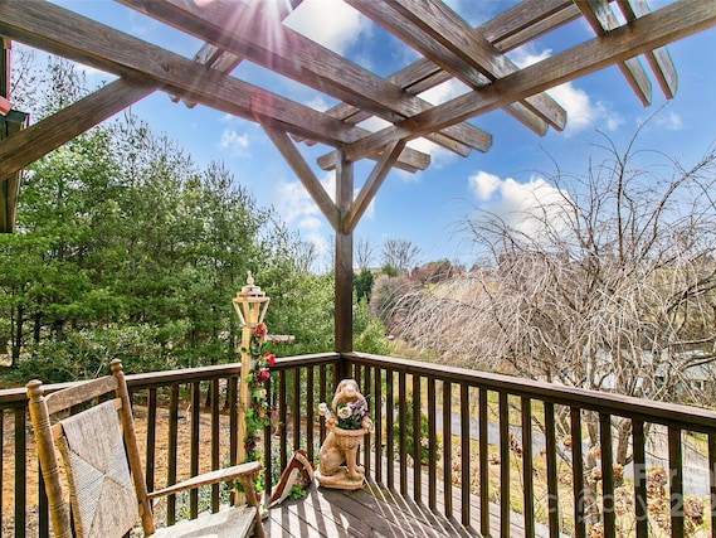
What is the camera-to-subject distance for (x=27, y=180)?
6322 millimetres

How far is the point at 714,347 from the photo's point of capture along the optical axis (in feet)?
8.22

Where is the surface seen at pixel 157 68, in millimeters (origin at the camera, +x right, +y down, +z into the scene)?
(-1053, -1054, 2068)

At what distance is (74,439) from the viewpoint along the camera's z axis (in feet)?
4.57

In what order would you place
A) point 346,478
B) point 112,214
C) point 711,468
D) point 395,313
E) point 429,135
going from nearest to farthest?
point 711,468 < point 346,478 < point 429,135 < point 395,313 < point 112,214

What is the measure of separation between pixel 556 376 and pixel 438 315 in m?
1.04

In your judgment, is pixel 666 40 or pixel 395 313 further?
pixel 395 313

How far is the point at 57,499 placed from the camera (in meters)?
1.23

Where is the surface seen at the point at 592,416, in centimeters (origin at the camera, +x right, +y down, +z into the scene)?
(180, 113, 299)

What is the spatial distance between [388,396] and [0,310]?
22.9 feet

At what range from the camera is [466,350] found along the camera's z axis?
3248 mm

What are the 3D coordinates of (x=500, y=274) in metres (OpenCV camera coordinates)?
(1.21, 0.04, 3.31)

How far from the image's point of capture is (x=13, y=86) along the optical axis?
6.05m

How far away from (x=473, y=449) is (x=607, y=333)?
2991 mm

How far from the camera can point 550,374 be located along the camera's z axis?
3.13m

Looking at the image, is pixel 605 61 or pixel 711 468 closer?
pixel 711 468

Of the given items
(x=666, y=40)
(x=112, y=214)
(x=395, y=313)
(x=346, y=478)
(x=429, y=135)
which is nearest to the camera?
(x=666, y=40)

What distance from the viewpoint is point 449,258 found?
3758 mm

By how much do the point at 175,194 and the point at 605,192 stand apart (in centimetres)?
727

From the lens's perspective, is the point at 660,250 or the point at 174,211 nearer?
the point at 660,250

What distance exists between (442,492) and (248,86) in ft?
10.1

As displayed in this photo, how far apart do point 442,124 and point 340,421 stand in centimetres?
206

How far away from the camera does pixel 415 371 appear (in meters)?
2.55
